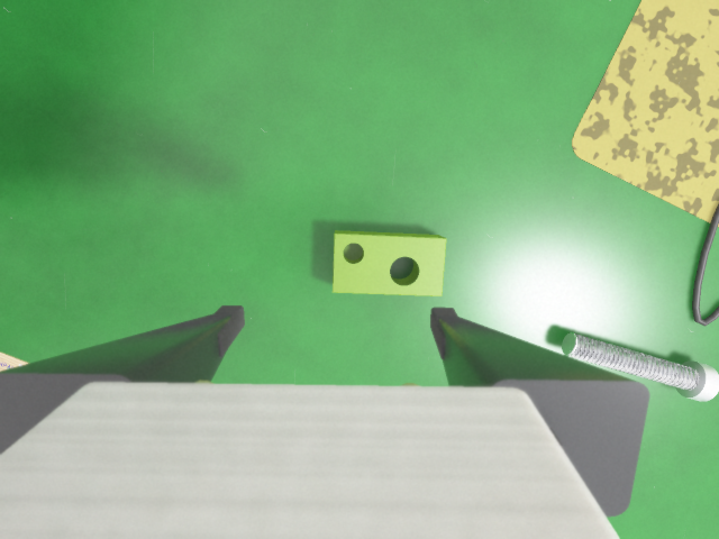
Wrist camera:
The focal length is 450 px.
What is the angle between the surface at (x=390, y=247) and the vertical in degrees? 90 degrees
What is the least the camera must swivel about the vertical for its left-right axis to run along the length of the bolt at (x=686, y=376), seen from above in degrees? 17 degrees
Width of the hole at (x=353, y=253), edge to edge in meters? 0.012 m
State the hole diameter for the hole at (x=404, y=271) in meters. 0.018 m
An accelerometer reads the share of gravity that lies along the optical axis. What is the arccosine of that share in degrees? 10 degrees
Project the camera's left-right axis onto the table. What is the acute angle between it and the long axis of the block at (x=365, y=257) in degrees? 3 degrees
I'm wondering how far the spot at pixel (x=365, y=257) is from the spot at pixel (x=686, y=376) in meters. 0.224 m
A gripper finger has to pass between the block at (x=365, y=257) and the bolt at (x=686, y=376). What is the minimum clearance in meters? 0.092 m
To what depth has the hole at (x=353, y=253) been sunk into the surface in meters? 0.014 m
